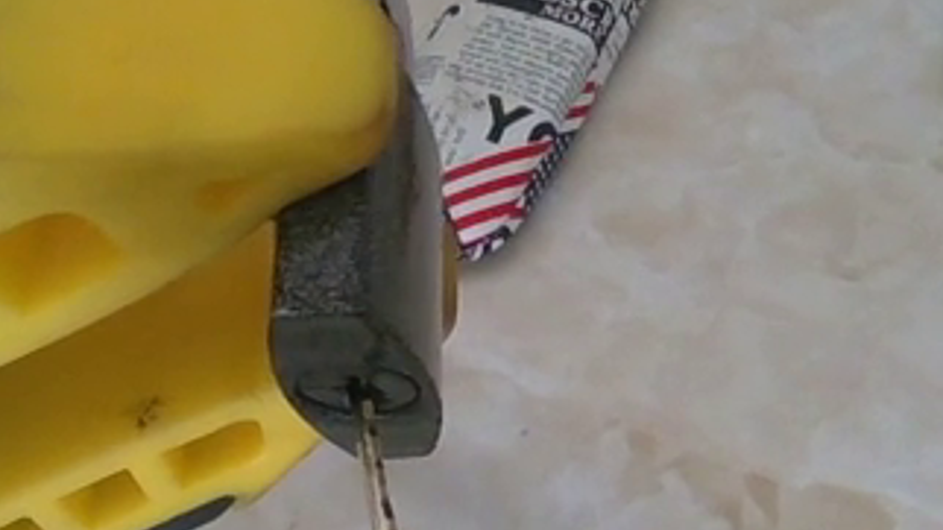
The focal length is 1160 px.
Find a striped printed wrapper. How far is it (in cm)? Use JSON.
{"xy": [540, 57], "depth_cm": 38.6}
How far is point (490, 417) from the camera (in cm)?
35.3
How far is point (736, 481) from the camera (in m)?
0.309
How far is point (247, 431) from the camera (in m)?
0.124
